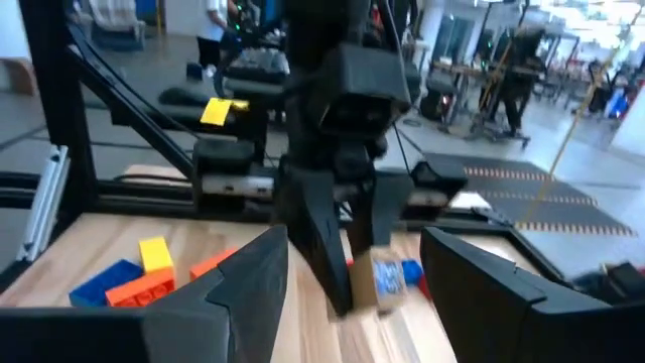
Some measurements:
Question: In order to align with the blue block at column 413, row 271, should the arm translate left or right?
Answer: right

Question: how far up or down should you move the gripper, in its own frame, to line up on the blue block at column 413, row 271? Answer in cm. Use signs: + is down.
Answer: 22

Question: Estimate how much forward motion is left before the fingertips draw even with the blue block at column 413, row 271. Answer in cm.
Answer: 29

